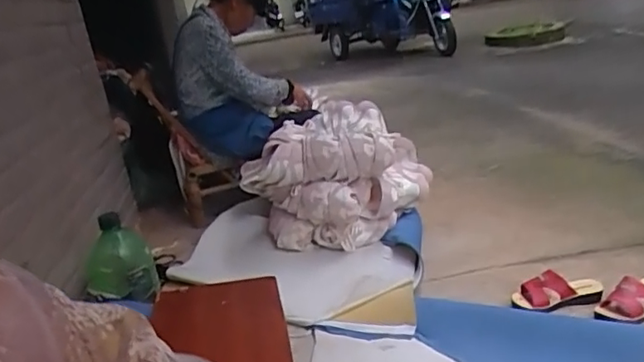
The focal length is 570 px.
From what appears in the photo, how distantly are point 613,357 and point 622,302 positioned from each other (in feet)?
0.617

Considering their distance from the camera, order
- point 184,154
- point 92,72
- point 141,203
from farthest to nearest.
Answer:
point 141,203 → point 184,154 → point 92,72

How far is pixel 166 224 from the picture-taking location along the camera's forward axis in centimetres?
214.3

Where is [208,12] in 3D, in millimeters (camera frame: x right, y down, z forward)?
(-374, -554, 1874)

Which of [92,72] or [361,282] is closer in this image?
[361,282]

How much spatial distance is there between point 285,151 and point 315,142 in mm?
112

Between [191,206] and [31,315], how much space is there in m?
1.897

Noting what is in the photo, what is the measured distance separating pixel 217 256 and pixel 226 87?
0.564m

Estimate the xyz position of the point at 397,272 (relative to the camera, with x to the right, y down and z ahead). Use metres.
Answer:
(0.204, 0.247, 1.528)

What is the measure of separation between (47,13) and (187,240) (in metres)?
0.834

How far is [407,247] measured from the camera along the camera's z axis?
5.126ft

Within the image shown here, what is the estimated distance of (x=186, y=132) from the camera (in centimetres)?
198.0

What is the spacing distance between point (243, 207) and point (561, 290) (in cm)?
108.5

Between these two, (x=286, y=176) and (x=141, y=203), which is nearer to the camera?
(x=286, y=176)

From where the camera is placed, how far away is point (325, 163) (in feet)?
5.482

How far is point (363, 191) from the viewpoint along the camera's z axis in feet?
5.663

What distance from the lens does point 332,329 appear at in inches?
53.84

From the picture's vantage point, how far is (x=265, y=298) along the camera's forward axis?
1.058m

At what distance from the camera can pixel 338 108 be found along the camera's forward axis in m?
1.832

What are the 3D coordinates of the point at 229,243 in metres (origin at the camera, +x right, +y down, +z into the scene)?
(-0.304, 0.206, 1.866)

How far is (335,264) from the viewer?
169.3 centimetres

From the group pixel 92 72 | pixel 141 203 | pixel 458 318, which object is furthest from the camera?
pixel 141 203
